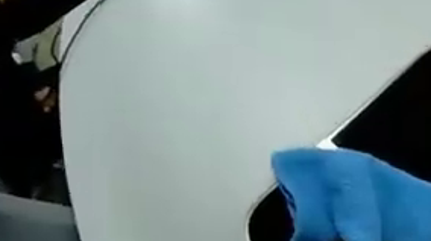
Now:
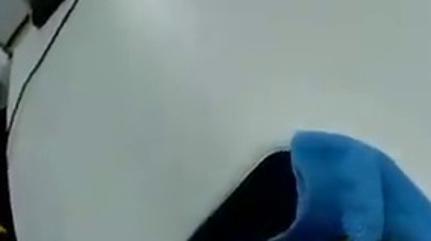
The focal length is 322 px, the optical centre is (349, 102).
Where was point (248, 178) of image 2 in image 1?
[411, 60]
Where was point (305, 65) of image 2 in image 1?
out of view
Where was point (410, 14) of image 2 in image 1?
out of view
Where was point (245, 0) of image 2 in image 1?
out of view
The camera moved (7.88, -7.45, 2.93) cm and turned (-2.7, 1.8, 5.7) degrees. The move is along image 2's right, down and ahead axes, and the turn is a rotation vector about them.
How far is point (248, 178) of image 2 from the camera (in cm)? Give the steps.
Match in image 1: (411, 60)
Lens distortion: too large to triangulate
Depth ≈ 15.4 cm
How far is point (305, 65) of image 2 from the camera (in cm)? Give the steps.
Match in image 1: out of view, so can't triangulate
Depth ≈ 19.1 cm
